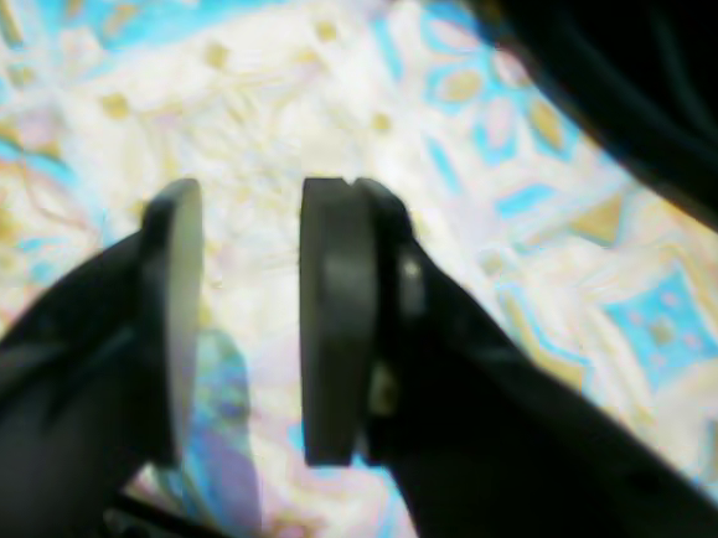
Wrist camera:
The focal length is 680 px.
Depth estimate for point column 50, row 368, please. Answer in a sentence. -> Point column 50, row 368 appears at a camera distance of 6.8 cm.
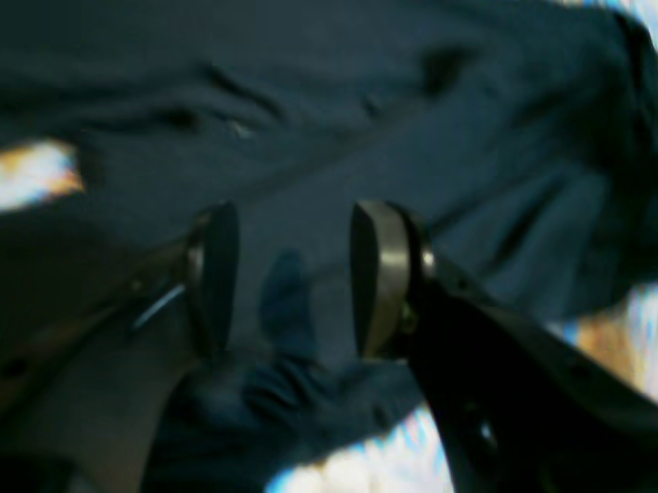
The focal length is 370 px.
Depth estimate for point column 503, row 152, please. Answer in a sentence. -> Point column 503, row 152 appears at a camera distance of 31.0 cm.
